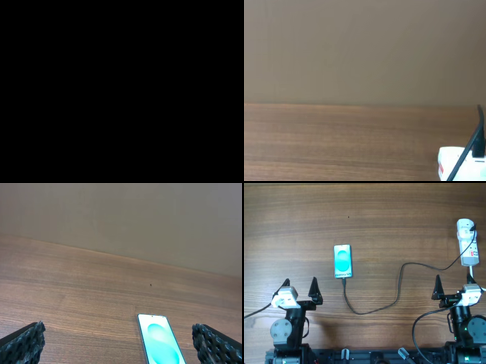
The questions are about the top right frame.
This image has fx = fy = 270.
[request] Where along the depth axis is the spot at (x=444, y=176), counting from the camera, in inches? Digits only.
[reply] 14.7
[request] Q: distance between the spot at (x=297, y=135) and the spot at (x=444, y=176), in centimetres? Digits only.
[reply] 27.2
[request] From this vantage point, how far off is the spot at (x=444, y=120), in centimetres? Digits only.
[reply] 57.0
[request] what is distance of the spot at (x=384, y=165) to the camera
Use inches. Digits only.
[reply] 16.4
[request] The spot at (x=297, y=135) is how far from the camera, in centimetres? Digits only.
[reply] 49.9
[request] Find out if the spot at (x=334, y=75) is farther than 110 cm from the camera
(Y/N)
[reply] N
